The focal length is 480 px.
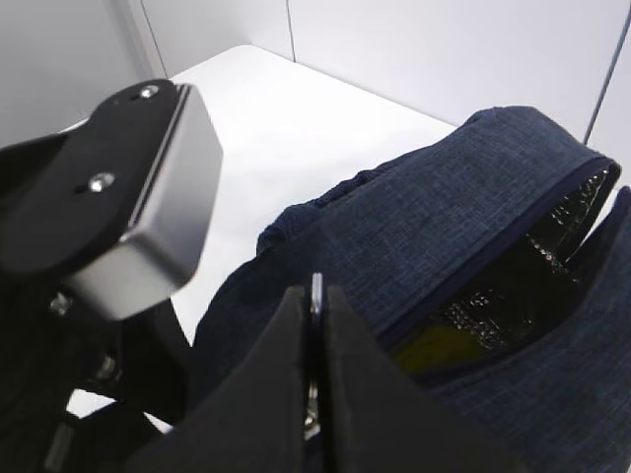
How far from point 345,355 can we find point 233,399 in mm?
22

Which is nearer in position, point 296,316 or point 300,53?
point 296,316

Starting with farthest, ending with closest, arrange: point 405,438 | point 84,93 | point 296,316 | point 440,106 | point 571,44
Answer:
point 84,93, point 440,106, point 571,44, point 296,316, point 405,438

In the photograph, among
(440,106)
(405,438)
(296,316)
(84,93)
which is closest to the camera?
(405,438)

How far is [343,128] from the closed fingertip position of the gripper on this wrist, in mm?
478

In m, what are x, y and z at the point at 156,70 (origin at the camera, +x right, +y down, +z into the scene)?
(-0.348, -0.319, 1.048)

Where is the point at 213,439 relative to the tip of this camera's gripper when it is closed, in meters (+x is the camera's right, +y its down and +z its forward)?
(-0.012, 0.003, -0.058)

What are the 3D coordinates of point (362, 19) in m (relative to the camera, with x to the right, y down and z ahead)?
(0.052, -0.233, 0.568)

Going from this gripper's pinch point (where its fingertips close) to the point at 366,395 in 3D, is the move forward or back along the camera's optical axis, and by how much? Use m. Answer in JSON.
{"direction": "back", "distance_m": 0.047}

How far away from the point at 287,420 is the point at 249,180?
469mm

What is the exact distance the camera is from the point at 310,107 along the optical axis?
0.62 meters

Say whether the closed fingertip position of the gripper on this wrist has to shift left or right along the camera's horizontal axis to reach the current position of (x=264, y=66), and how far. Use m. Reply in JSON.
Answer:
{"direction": "left", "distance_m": 0.077}

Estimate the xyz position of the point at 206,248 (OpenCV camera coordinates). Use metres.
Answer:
(-0.105, 0.029, 0.459)

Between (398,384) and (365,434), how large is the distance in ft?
0.05

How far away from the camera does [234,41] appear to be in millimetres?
813

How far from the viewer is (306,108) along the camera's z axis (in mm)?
620

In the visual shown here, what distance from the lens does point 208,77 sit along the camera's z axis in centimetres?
71.4

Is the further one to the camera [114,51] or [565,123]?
[114,51]

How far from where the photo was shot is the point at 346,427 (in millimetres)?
66

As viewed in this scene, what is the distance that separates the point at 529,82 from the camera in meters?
0.46

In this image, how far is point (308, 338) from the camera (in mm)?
98

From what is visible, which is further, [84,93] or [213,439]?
[84,93]

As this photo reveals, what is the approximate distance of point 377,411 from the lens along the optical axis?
0.07 metres

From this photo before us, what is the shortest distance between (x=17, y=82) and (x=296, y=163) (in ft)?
2.08

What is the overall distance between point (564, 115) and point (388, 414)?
0.46 m

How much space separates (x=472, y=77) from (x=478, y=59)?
0.02 metres

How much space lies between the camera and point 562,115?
1.483 feet
